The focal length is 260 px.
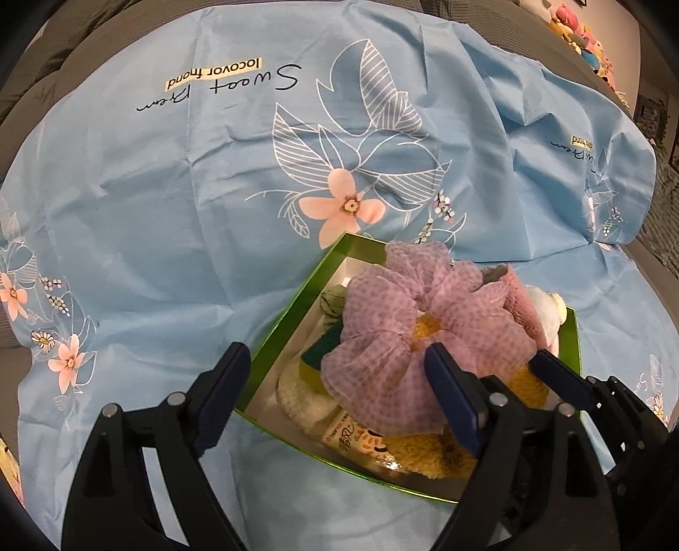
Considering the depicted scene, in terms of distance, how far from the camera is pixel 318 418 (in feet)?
0.591

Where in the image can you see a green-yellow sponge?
(318, 360)

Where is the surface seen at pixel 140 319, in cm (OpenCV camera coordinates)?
(-28.2, 5.9, 28.4)

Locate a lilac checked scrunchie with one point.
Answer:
[415,322]

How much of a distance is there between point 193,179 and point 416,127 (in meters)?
0.218

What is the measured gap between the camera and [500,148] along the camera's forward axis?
9.33 inches

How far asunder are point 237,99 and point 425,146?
188mm

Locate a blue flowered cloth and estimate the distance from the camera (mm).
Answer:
(169, 212), 217 mm

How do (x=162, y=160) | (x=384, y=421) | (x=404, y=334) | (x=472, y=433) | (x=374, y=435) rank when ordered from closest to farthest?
1. (x=472, y=433)
2. (x=384, y=421)
3. (x=404, y=334)
4. (x=374, y=435)
5. (x=162, y=160)

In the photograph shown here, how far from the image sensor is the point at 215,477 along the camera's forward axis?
165mm

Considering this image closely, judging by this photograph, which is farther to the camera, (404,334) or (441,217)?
(441,217)

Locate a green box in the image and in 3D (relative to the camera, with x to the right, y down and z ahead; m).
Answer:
[293, 314], at (-0.040, 0.031, 0.217)

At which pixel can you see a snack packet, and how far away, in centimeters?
(356,436), 16.3 centimeters

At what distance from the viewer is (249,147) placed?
20.7 centimetres

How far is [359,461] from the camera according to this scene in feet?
0.504

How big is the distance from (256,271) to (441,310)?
20.2 centimetres

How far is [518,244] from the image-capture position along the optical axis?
1.065 feet

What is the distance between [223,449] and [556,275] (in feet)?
1.713

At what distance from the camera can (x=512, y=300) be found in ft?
0.499

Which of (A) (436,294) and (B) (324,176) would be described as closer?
(A) (436,294)

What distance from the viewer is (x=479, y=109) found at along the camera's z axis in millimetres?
214

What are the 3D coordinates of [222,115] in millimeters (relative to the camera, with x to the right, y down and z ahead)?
(-111, -151, 191)
